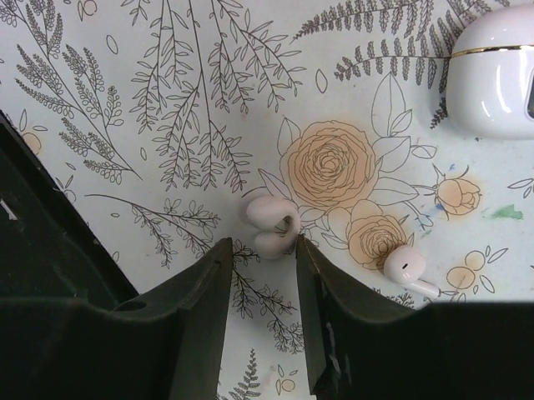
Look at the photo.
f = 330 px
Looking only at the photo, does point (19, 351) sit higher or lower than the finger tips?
lower
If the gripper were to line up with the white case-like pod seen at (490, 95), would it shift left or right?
right
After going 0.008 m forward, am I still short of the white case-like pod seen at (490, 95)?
yes
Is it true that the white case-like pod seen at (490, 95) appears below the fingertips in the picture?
no
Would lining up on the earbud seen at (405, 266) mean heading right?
yes
